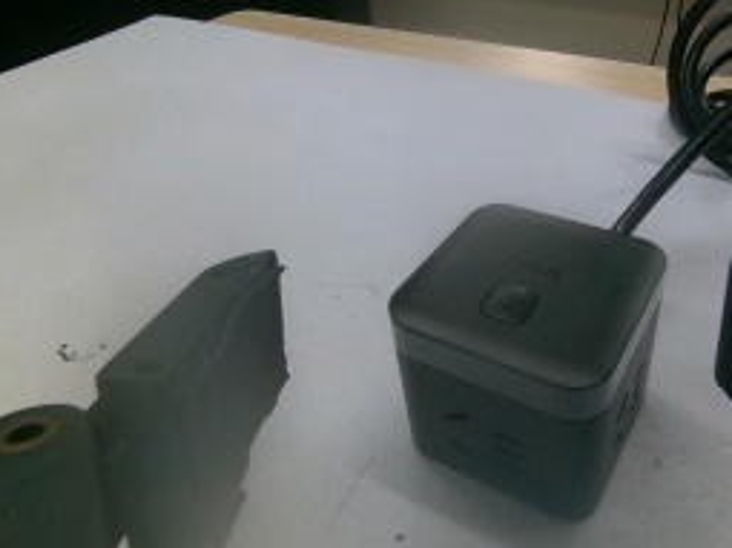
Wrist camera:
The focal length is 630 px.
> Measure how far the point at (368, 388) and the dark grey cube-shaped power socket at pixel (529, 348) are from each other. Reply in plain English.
Estimated: 86 mm.
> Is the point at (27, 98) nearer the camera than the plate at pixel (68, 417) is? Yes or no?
I can't tell, because I don't see any plate.
